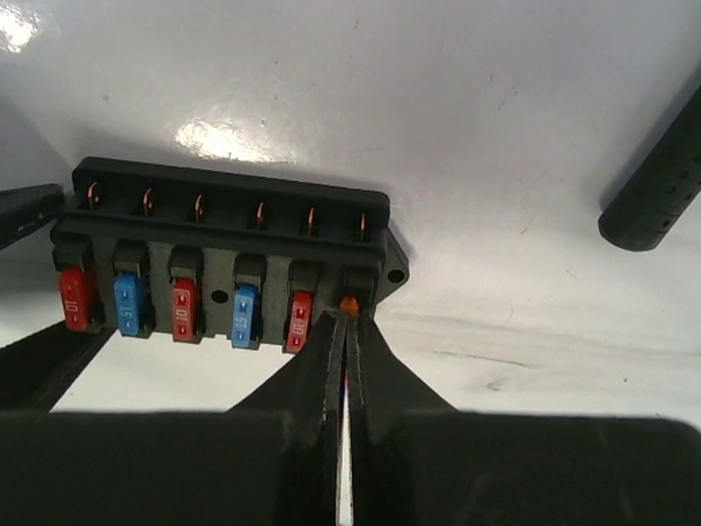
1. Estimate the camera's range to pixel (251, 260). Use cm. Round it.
About 15 centimeters
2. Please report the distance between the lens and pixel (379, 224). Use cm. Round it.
About 16 centimeters
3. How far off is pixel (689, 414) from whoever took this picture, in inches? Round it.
About 9 inches
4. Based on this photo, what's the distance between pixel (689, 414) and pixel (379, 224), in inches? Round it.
About 7 inches
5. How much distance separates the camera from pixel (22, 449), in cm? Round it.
About 3 centimeters
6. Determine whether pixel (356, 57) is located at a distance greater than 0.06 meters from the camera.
Yes
